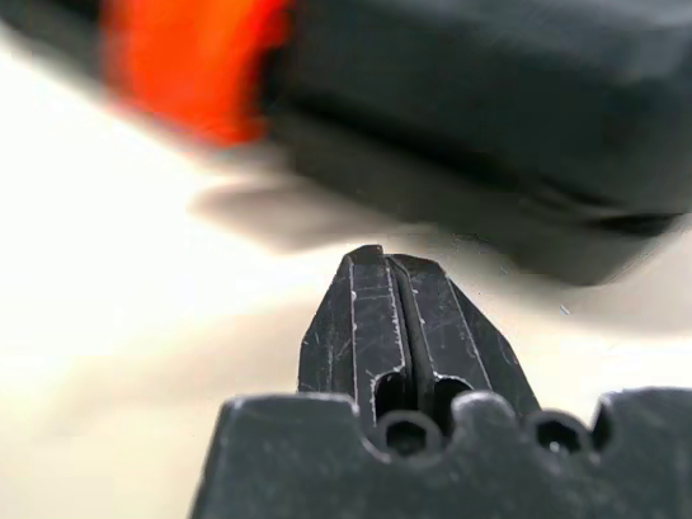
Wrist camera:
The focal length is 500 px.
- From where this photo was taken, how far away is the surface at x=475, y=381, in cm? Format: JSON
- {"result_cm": 6.2}
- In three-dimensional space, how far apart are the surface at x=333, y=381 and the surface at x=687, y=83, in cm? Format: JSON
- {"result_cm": 8.2}
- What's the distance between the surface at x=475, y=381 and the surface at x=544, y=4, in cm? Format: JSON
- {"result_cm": 6.5}
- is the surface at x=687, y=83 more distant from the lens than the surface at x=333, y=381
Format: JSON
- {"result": true}
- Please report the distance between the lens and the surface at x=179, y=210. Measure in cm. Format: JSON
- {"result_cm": 14.3}
